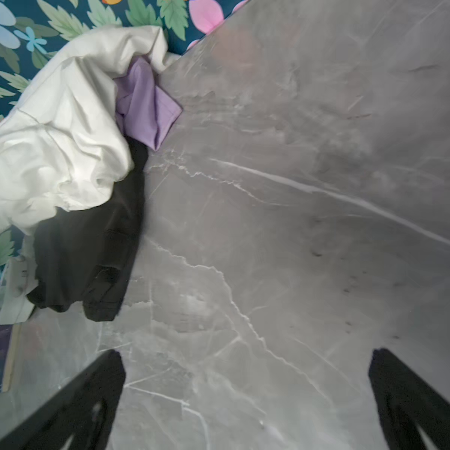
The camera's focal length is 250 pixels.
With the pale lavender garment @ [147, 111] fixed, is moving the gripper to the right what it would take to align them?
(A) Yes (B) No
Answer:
B
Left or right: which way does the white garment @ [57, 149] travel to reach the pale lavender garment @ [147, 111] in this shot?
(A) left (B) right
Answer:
B
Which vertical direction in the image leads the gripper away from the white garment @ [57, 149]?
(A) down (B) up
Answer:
A
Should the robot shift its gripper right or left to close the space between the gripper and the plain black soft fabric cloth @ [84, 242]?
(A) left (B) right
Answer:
A
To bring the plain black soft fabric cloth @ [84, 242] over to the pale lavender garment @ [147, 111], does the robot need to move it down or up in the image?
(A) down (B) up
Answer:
B
